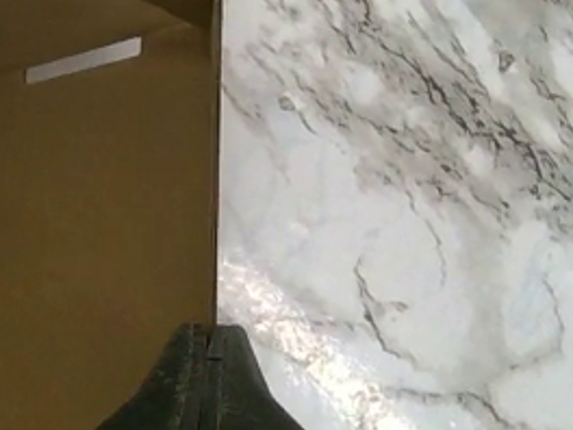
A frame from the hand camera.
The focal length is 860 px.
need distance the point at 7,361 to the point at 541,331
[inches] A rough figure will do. 6 inches
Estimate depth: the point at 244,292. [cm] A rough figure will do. 24 centimetres
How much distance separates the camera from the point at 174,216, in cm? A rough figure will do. 17 centimetres
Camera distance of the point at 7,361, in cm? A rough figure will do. 20 centimetres
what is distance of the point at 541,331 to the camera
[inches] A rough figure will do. 10 inches
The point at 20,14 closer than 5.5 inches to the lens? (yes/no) no
